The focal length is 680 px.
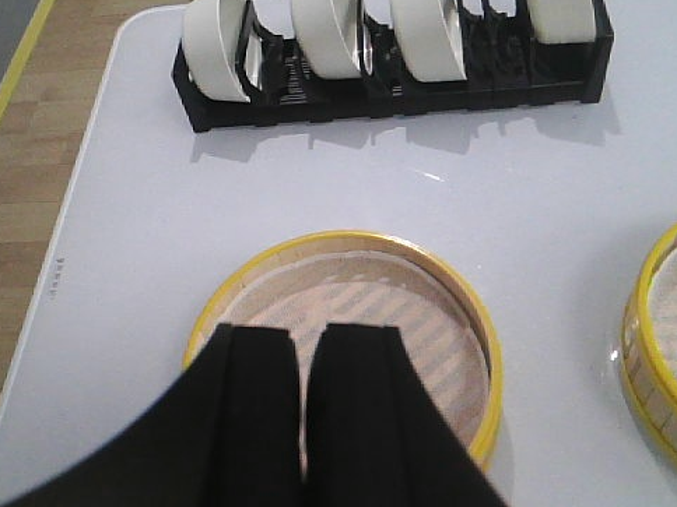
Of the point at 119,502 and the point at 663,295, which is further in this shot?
the point at 663,295

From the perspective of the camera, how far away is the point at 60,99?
2.020 m

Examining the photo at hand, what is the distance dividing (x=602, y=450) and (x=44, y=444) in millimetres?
411

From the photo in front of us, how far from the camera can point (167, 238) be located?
0.637 metres

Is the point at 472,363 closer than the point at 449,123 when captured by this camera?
Yes

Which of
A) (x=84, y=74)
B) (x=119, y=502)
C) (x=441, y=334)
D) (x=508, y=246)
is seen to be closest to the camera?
(x=119, y=502)

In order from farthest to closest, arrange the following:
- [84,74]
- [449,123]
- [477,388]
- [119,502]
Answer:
[84,74]
[449,123]
[477,388]
[119,502]

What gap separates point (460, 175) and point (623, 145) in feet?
0.473

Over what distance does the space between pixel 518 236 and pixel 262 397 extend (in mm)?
522

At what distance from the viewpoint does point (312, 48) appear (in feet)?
2.099

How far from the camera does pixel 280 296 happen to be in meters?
0.554

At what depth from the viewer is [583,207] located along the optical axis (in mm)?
597

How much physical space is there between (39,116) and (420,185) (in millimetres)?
1699

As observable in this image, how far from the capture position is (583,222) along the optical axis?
58.8cm

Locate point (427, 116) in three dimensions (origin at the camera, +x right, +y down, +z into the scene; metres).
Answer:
(0.088, -0.136, 0.680)

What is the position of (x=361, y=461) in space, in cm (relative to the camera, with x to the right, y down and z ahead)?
(0.3, 2.4, 8.1)

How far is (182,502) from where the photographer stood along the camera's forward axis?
0.069m

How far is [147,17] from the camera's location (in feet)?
2.727

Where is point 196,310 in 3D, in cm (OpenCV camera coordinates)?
(-12.3, 5.0, 59.1)

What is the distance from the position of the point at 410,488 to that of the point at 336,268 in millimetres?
481

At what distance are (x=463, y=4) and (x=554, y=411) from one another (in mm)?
458

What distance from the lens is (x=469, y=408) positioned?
1.574 feet

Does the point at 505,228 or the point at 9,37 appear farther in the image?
the point at 9,37
